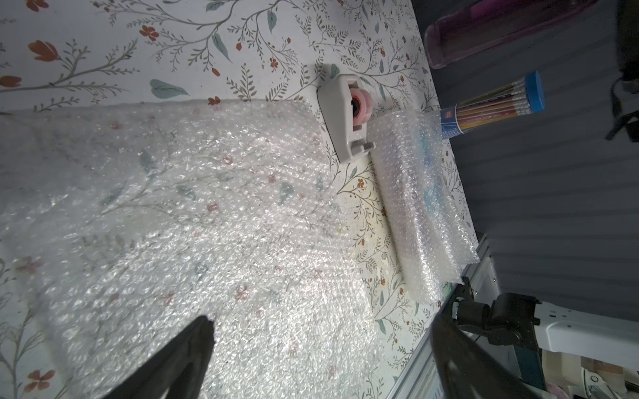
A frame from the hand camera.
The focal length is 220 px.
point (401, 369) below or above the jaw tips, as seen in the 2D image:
below
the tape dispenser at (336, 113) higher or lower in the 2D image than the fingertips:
higher
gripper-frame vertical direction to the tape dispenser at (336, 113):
up
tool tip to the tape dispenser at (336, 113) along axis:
28.7 cm
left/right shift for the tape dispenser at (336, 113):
right by 2.6 cm
